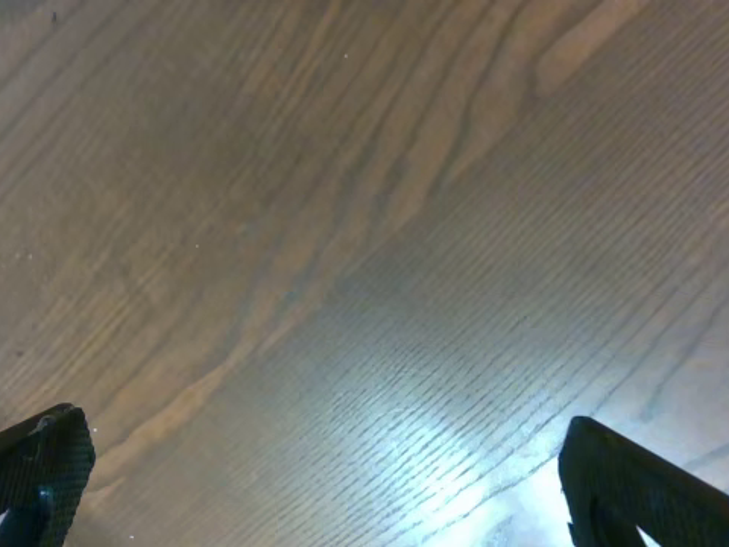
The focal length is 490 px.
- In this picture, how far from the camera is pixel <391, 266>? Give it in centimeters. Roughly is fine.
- 29 cm
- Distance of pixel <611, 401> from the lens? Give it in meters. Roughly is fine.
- 0.30 m
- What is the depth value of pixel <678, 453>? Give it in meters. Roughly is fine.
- 0.30 m
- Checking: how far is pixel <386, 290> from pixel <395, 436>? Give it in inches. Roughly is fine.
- 4 in
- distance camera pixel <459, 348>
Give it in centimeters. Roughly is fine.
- 30 cm
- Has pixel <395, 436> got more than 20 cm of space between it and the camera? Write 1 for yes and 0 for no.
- 1
